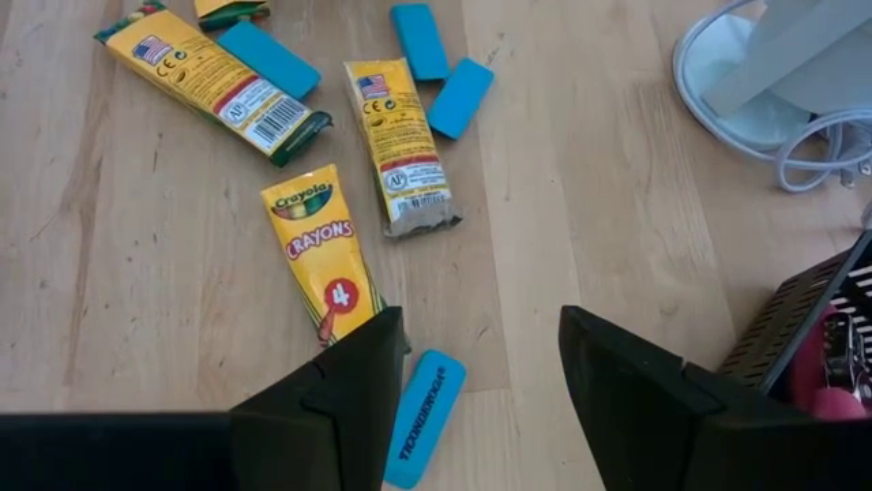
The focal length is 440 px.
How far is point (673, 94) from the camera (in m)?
0.297
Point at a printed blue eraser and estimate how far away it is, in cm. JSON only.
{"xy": [250, 42], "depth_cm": 22.5}
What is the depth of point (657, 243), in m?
0.261
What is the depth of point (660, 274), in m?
0.255
